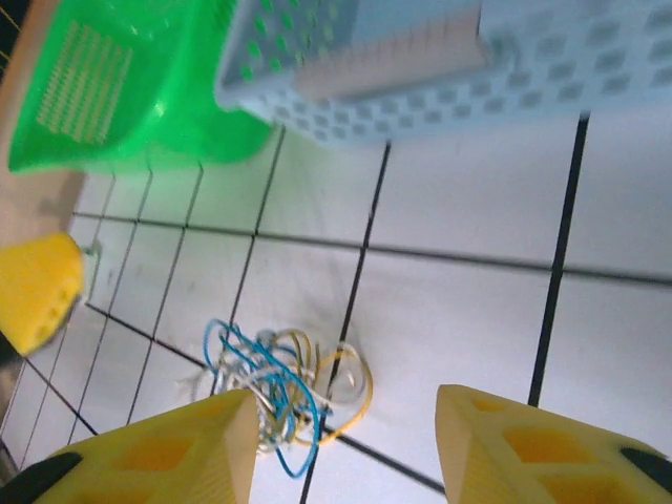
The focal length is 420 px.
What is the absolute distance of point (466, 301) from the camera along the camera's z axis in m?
0.189

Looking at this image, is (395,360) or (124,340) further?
(124,340)

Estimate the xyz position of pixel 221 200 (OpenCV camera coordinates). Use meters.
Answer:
(-0.094, -0.046, 0.338)

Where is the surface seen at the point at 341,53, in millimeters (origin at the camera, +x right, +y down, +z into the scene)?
(2, -77, 155)

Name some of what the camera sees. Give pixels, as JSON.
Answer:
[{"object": "cables", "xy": [281, 387]}]

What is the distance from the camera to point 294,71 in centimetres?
17.3

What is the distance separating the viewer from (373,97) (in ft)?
0.608

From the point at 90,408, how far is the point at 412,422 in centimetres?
34.3

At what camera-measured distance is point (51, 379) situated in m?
0.468

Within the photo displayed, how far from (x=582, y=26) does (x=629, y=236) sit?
0.259 ft

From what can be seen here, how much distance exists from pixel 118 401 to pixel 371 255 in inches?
11.12

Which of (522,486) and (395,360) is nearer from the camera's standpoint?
(522,486)

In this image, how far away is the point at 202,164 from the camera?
1.156ft

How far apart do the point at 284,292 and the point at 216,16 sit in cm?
16.7

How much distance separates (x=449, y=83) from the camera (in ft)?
0.539

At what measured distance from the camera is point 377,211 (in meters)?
0.234

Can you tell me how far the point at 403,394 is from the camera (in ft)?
0.646

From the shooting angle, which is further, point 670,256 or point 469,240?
point 469,240
